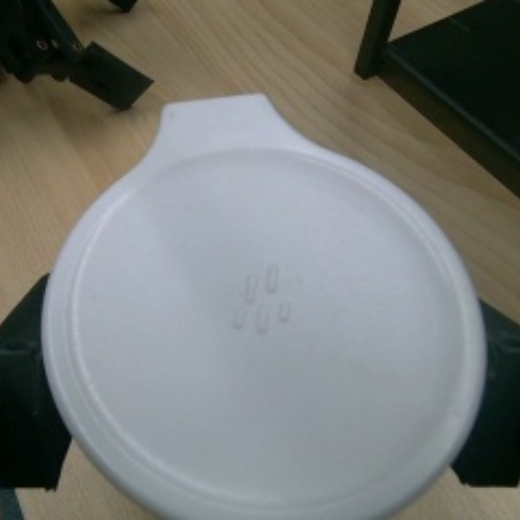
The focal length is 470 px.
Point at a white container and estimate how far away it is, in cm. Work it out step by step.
Position in the image: (265, 345)
Endpoints: (85, 217), (445, 469)
Size in the image = √((445 − 85)² + (469 − 217)²) = 439 px
True size ≈ 5.2 cm
Depth = focal length × true size / size in the image = 470 × 5.2 / 439 = 5.6 cm
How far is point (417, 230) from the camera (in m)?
0.062
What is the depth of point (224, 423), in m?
0.051
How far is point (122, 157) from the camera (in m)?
0.250
